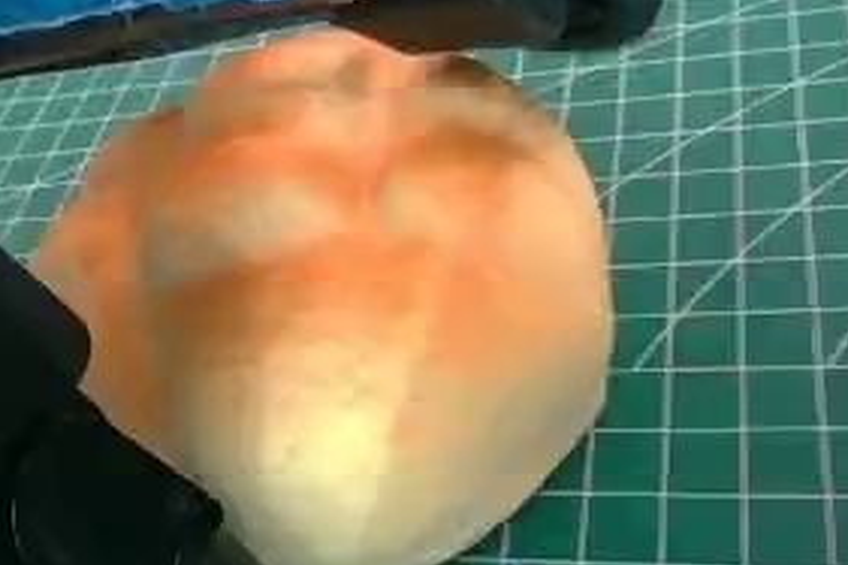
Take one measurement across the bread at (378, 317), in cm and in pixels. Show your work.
Physical size ≈ 6.7 cm
Edge pixels: (172, 110), (541, 480)
Apparent size = √((541 - 172)² + (480 - 110)²) = 523 px
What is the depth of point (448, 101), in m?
0.15
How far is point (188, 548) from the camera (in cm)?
10.1
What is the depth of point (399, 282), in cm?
13.1
